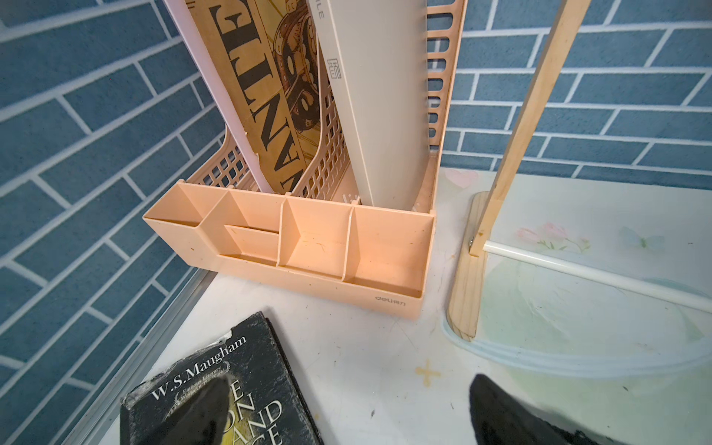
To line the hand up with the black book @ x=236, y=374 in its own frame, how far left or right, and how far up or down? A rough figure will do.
left by 4 in, down by 6 in
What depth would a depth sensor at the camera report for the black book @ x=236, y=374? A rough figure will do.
10 in
